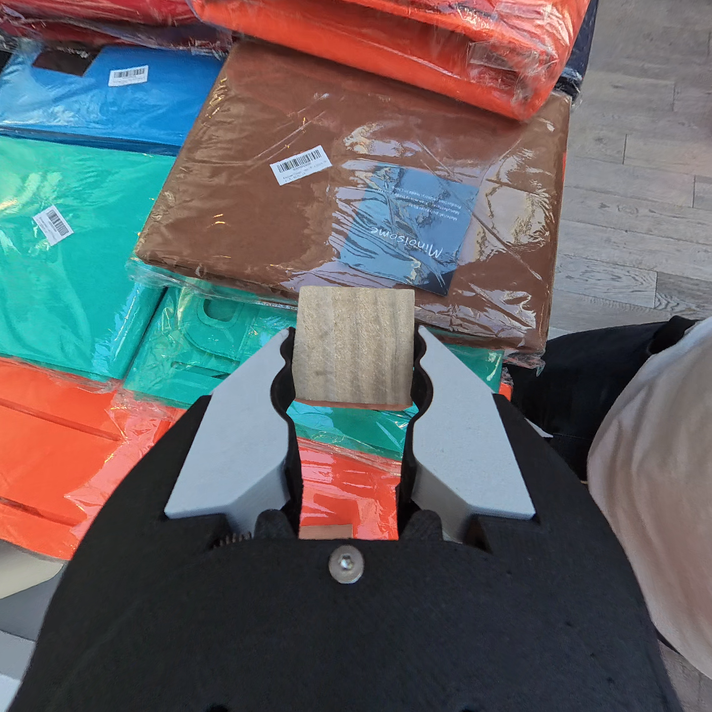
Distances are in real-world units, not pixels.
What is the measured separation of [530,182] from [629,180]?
162.6 centimetres

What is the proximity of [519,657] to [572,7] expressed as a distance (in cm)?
41.4

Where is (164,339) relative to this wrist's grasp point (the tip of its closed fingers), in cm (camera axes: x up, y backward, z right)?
(0.2, -14.2, -18.8)

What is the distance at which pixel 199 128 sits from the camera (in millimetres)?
281

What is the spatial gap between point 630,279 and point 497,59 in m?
1.437

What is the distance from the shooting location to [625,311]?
121.4cm

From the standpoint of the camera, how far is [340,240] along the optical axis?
0.242 metres

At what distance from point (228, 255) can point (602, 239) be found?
1610 millimetres

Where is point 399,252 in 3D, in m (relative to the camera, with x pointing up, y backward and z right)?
(0.082, -0.238, 0.035)

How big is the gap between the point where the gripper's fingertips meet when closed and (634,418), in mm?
301

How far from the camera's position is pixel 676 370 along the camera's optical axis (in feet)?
0.844

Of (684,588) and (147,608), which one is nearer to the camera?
(147,608)

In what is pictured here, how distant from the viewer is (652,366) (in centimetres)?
28.8

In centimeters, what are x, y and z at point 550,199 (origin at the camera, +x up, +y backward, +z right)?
(13.5, -25.7, 16.7)

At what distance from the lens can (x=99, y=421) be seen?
31.8 cm

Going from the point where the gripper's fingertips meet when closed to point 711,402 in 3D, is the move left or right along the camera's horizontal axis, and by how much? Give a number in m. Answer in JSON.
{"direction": "right", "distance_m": 0.258}

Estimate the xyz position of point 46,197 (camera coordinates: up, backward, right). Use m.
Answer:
(0.175, -0.331, -0.343)

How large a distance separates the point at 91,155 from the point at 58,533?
16.27 inches

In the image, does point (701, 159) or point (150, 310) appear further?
point (701, 159)

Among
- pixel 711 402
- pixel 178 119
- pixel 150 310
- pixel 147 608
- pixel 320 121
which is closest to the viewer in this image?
pixel 147 608

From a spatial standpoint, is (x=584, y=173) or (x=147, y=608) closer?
(x=147, y=608)

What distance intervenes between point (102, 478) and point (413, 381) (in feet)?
1.198

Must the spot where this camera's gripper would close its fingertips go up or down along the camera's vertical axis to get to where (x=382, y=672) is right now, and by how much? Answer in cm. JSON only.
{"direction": "down", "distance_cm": 5.6}

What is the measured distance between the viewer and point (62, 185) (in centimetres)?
33.5

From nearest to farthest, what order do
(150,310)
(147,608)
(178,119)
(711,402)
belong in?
(147,608), (711,402), (150,310), (178,119)

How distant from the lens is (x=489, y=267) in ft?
0.779

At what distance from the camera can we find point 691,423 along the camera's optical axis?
0.226 metres
